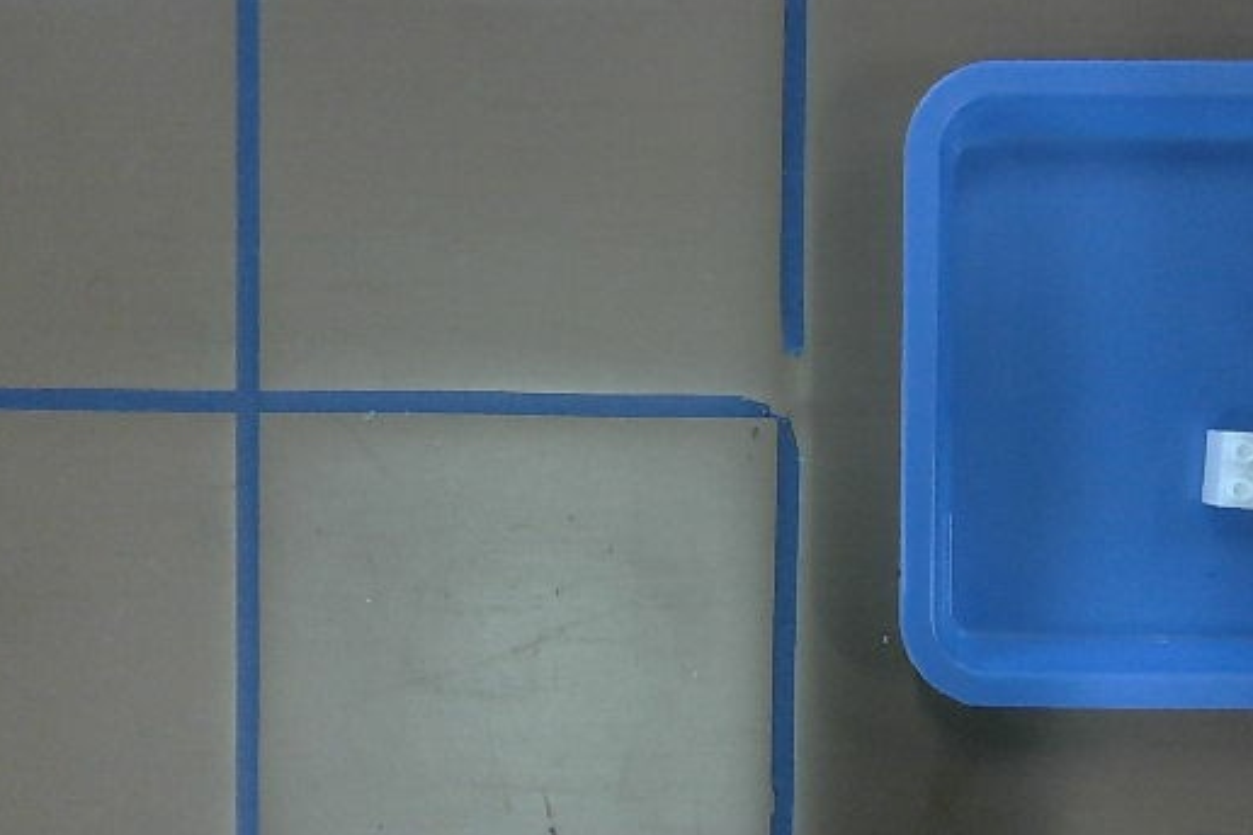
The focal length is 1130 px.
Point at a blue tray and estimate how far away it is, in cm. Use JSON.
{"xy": [1161, 251], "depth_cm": 49.3}
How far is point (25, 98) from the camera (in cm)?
50.4
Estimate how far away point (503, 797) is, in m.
0.513
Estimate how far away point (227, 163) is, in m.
0.504
